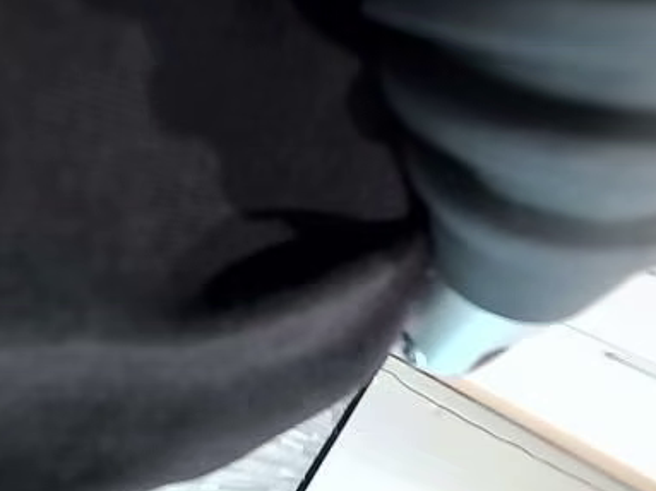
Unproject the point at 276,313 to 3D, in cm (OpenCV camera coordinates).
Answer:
(-1.1, 1.5, 11.0)

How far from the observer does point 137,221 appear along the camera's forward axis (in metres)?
0.101

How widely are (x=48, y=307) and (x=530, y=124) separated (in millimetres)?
96

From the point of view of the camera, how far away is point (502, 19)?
90 mm

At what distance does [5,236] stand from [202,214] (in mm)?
38

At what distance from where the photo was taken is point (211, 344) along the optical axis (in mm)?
106

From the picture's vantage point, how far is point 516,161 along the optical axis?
0.347 ft

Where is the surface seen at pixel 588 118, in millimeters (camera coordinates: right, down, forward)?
(45, -22, 100)

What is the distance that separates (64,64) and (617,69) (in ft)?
0.314

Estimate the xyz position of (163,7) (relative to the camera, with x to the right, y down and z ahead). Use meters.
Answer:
(-0.032, -0.046, 0.100)

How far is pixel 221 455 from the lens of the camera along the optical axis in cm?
12.6

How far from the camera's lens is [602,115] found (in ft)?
0.326

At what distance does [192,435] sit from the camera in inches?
4.60

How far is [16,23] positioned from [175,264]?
0.052m

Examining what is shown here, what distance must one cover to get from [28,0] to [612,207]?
0.118 metres

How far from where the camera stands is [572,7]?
86 millimetres

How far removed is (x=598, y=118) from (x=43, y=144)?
0.329 feet

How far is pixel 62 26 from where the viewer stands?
0.093m
